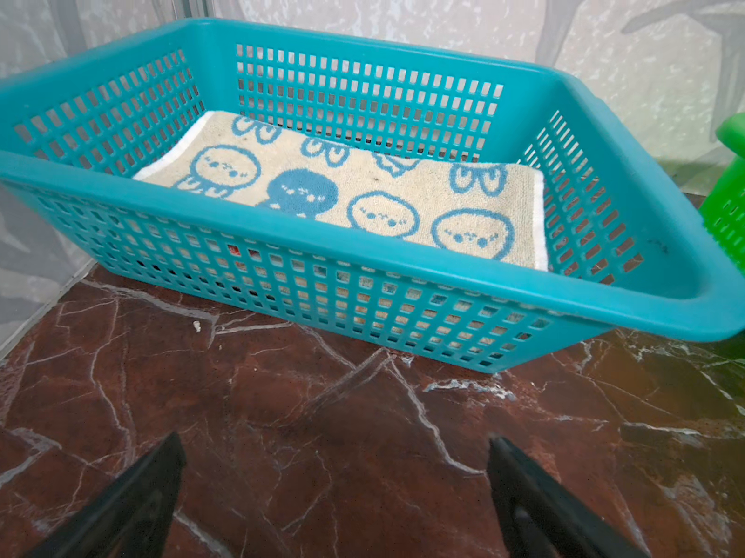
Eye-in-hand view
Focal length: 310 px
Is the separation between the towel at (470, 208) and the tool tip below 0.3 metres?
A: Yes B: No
A
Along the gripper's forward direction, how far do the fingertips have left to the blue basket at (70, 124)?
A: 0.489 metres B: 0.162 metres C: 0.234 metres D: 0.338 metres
B
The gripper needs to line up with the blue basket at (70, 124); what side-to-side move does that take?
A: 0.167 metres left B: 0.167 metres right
A
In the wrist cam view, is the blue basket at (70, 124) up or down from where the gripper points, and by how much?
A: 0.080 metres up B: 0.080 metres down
A
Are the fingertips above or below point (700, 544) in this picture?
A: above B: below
A
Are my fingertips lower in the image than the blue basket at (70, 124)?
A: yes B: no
A
